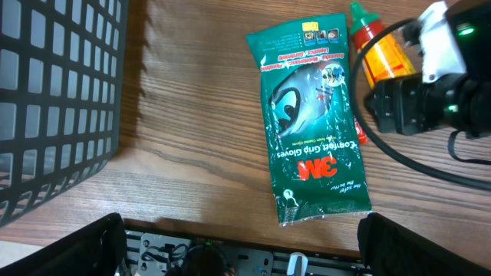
<question>how much sideways and how much vertical for the gripper to target the packet located at (299, 49)</question>
<answer>right: 7.3 centimeters, up: 3.2 centimeters</answer>
<question>how far till the fingertips are even with the packet located at (299, 49)</question>
<answer>about 28.8 centimeters</answer>
